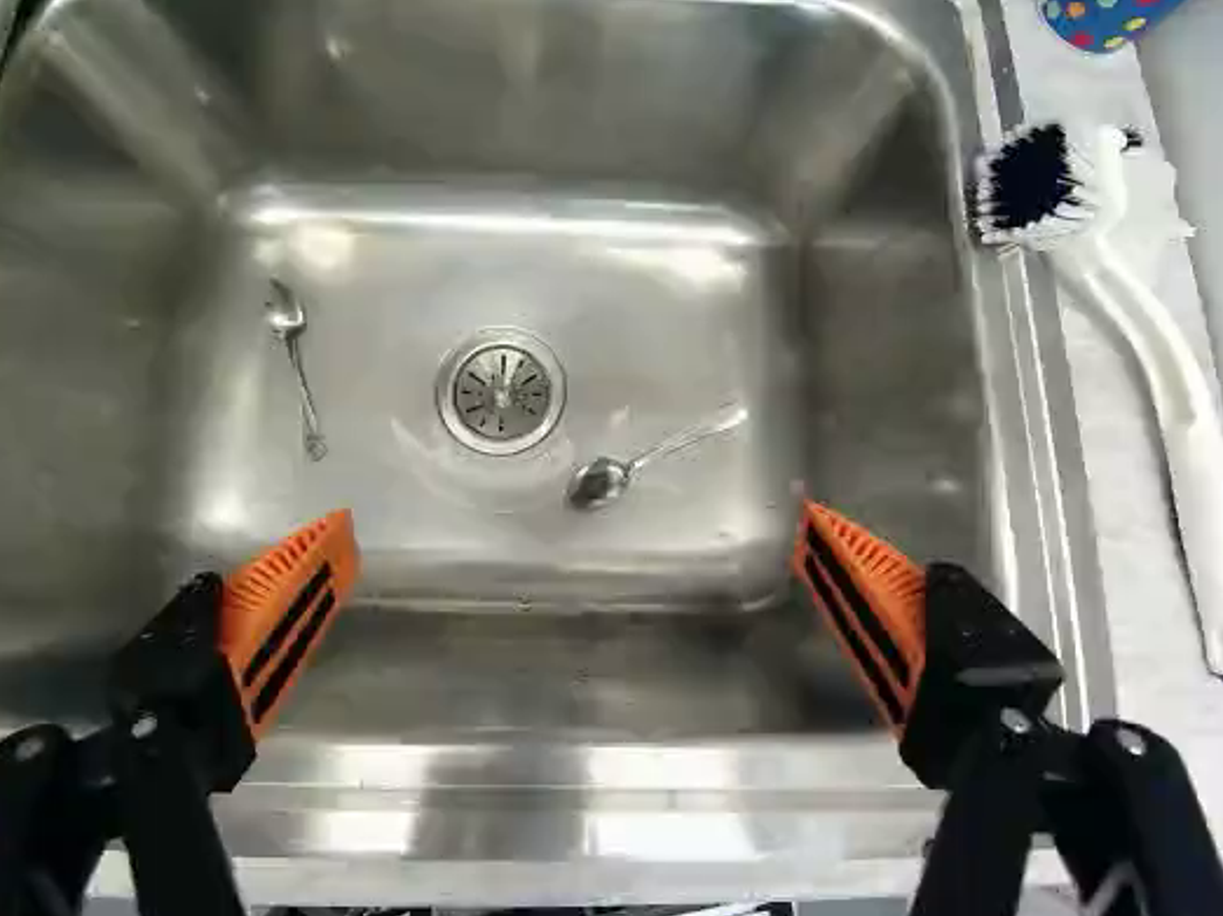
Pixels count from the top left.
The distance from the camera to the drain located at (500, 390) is 48.2 centimeters.
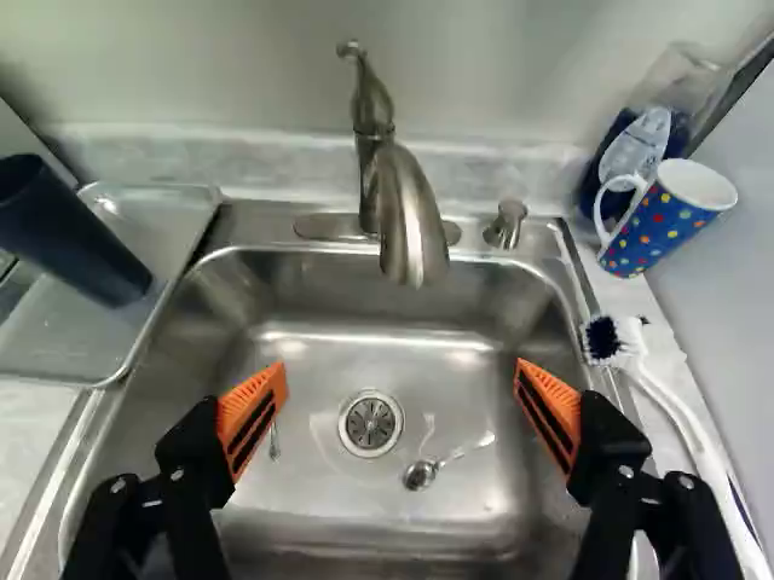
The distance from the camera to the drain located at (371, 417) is 50.2 centimeters.
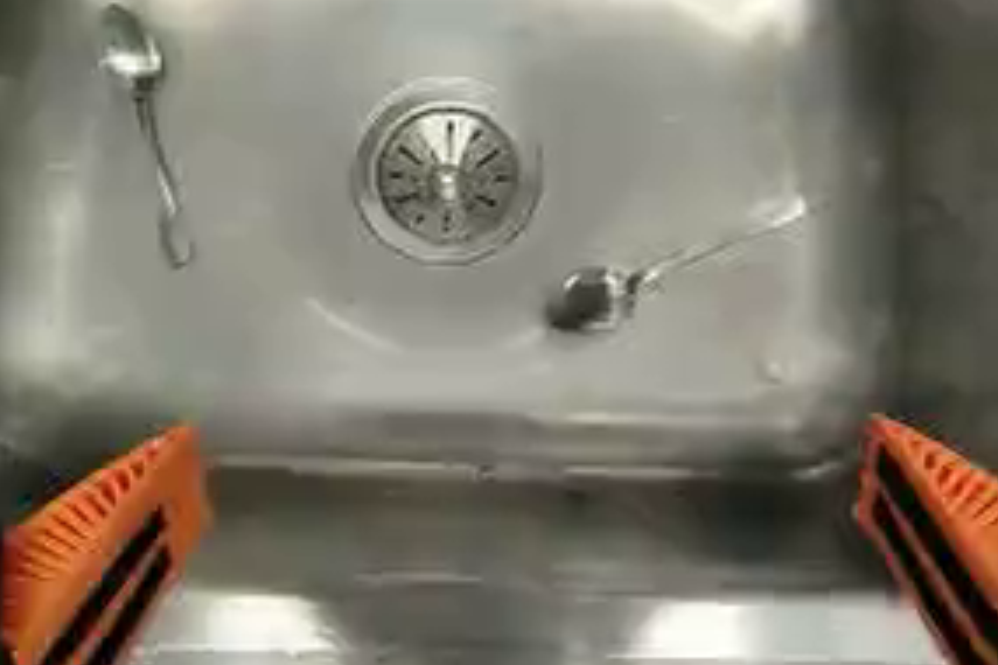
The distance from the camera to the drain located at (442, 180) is 49.1 centimeters.
